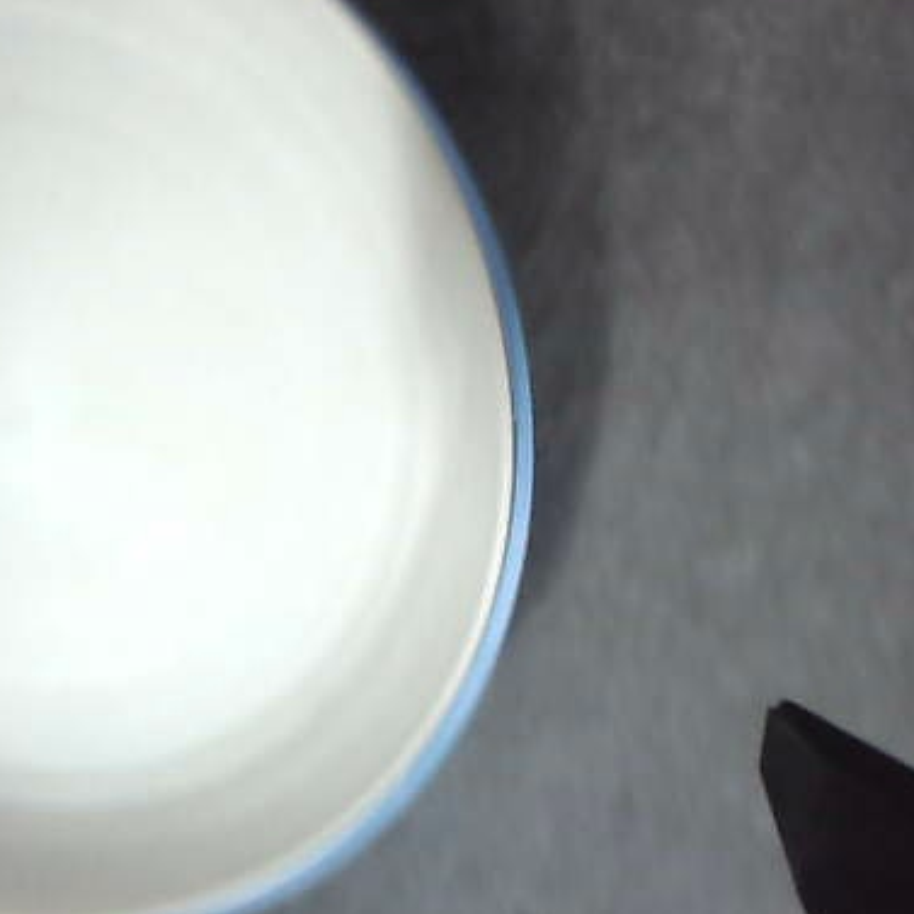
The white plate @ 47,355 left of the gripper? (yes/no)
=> Yes.
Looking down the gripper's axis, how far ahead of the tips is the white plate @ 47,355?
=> ~4.6 inches.
